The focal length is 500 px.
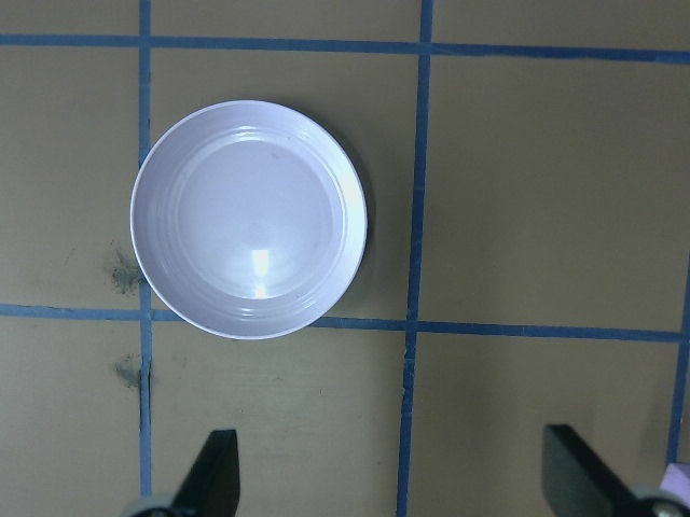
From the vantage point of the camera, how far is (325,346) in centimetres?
45.1

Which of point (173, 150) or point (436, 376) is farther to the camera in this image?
point (436, 376)

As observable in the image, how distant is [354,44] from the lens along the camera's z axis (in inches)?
16.69

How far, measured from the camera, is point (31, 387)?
0.465 m

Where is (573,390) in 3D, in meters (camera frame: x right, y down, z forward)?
(0.199, 0.121, 0.447)

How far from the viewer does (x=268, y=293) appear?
1.461 ft

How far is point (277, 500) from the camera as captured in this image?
468 millimetres

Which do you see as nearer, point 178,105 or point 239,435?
point 178,105

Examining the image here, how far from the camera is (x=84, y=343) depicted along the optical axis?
18.08 inches

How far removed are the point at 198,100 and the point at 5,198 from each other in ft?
0.651

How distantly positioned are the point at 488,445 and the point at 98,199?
0.417 m

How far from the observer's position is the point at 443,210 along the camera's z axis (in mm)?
435

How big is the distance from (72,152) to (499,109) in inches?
14.79

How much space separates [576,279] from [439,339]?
0.429 ft

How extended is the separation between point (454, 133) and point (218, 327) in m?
0.264

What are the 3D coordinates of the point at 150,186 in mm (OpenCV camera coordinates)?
(-171, -58, 424)

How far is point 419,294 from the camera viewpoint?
17.46 inches

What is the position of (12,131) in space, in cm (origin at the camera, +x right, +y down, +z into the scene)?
(-30.2, -11.0, 44.2)

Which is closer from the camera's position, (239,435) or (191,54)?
(191,54)

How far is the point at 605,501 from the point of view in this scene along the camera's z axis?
0.356ft

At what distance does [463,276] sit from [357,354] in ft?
0.387
